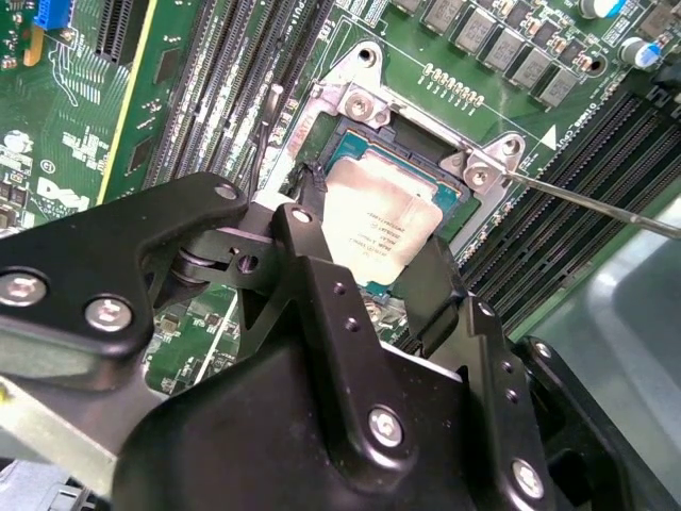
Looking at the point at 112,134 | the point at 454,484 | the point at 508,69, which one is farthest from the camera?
the point at 112,134

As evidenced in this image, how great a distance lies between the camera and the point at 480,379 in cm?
8.8

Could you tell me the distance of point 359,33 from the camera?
0.12m

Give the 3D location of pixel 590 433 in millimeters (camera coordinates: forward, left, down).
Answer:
(93, -56, 41)

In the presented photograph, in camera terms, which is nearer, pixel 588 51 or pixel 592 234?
pixel 588 51

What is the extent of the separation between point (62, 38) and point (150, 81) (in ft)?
0.15

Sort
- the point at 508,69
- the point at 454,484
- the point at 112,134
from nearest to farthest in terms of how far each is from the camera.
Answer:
the point at 454,484
the point at 508,69
the point at 112,134

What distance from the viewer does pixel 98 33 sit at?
0.392 feet

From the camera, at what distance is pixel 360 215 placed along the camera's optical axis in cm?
14.8

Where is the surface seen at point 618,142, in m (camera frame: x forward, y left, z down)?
(0.136, -0.091, -0.036)

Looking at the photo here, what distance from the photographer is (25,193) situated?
0.519ft

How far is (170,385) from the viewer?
0.22 metres

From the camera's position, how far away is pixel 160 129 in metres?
0.14

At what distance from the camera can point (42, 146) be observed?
0.487 feet

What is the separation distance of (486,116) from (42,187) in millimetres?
163

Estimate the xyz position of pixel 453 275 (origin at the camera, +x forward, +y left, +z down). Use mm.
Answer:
(130, -35, 7)

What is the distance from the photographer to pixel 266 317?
0.10 m

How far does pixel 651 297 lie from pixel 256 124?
0.15 meters

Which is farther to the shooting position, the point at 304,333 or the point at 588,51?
the point at 588,51

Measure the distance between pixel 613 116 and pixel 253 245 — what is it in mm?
119

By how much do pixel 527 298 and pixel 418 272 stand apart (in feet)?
0.19

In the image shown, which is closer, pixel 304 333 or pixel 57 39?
pixel 304 333

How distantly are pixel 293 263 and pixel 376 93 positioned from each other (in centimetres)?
6.8
